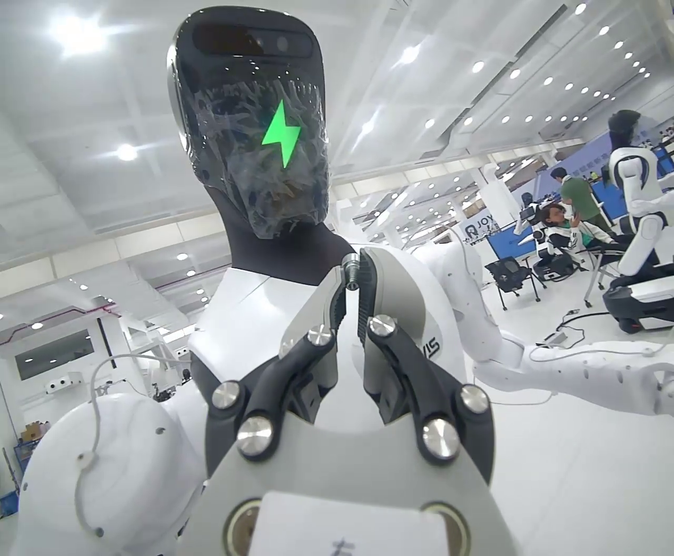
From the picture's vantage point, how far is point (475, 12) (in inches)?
137.39

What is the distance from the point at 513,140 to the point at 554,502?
8.625 metres

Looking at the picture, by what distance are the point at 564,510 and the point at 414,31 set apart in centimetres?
509.8

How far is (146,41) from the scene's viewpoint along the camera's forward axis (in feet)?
7.639

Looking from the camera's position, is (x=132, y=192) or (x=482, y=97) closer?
(x=132, y=192)

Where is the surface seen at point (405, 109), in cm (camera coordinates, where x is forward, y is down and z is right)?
(471.3, -294.8, 105.0)

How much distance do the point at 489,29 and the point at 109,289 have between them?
26.206 feet

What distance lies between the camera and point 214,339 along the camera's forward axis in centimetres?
23.3

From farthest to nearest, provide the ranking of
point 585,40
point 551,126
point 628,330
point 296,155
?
point 551,126 → point 585,40 → point 628,330 → point 296,155

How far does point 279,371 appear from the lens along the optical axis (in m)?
0.074

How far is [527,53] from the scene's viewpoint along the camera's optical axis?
4588 millimetres

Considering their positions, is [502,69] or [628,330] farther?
[502,69]

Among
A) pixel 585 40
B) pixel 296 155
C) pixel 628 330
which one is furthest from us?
pixel 585 40

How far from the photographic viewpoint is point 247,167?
0.237 metres

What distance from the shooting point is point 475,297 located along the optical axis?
427mm

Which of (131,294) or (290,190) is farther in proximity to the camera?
(131,294)

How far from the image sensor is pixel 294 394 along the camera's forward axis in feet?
0.241

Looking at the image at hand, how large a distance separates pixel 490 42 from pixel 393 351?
5.979m

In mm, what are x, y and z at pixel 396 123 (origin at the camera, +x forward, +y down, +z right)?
(4930, -2805, 934)

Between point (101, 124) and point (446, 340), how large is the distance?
440.0 centimetres

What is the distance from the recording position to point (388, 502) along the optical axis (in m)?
0.048

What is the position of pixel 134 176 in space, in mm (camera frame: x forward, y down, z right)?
(3473, -1330, -3201)

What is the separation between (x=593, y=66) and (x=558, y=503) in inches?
338.84
